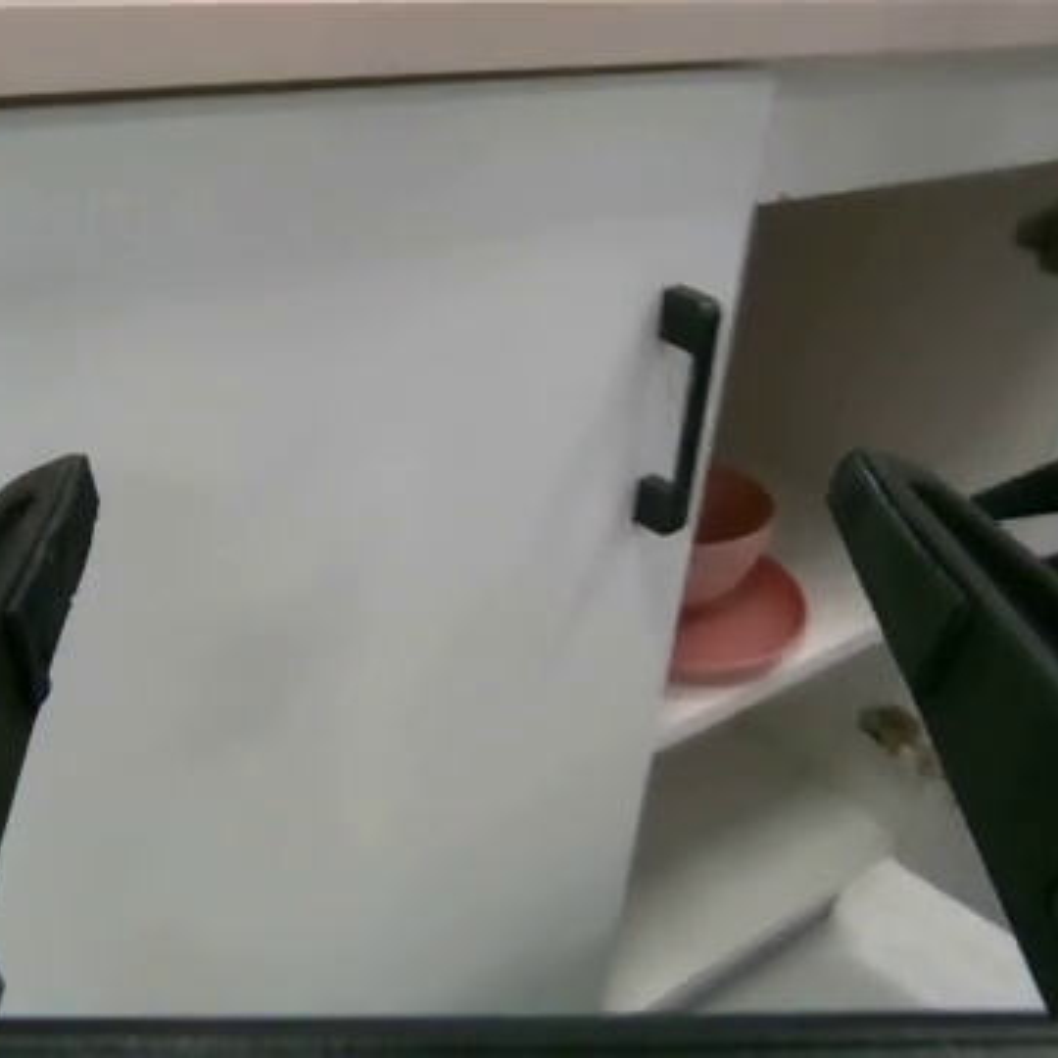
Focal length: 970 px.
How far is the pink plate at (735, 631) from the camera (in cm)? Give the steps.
True size ≈ 5.3 cm
Edges: (715, 603), (762, 670)
Size in the image = √((762 - 715)² + (670 - 603)²) = 82 px
Distance = focal length · true size / size in the image = 970 · 5.3 / 82 = 62.7 cm
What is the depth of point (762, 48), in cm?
30.9
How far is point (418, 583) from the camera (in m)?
0.351
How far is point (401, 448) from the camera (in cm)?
31.8
